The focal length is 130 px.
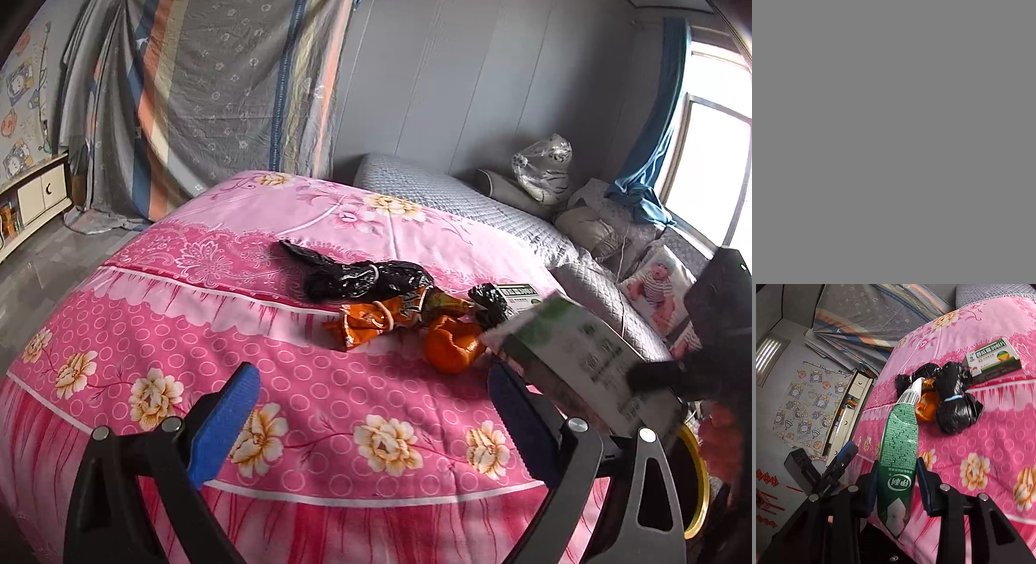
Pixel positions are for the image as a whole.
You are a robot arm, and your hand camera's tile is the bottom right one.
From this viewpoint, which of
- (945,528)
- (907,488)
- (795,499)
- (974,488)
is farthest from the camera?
(795,499)

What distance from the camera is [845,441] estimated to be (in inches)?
92.24

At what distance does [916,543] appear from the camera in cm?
15.6

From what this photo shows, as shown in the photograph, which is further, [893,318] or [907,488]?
[893,318]

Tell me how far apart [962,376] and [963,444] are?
117mm

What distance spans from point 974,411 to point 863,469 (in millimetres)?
359

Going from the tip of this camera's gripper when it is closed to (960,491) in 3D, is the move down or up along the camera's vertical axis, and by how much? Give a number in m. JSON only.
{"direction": "down", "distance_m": 0.052}

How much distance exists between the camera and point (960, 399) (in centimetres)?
18.6

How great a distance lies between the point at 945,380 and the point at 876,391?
41.2 centimetres

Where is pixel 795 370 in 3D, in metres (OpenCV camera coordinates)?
(-1.944, -1.067, 1.855)

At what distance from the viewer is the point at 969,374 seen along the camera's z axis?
19.5 centimetres

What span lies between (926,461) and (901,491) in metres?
0.140

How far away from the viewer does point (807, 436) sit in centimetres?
203.8

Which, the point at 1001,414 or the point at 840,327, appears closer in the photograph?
the point at 1001,414

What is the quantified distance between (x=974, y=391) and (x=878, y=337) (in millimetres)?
1743

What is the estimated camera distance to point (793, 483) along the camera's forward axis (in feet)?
6.047

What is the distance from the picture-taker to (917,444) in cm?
12.1

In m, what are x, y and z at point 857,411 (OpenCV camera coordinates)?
(-0.745, -0.254, 2.463)

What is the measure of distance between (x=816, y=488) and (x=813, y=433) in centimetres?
237.1

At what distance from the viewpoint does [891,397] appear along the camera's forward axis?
17.42 inches

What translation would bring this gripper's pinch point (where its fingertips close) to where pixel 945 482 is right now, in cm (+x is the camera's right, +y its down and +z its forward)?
(7.3, 4.7, 5.4)

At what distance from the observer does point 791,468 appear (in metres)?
0.169

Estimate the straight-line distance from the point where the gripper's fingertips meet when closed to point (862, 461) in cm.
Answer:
33.2

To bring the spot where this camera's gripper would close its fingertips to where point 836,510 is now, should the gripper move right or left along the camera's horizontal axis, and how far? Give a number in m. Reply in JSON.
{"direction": "left", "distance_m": 0.035}

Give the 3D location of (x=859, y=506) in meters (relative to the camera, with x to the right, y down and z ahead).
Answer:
(-0.021, 0.048, 0.064)

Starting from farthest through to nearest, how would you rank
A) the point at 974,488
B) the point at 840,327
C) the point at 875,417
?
1. the point at 840,327
2. the point at 875,417
3. the point at 974,488
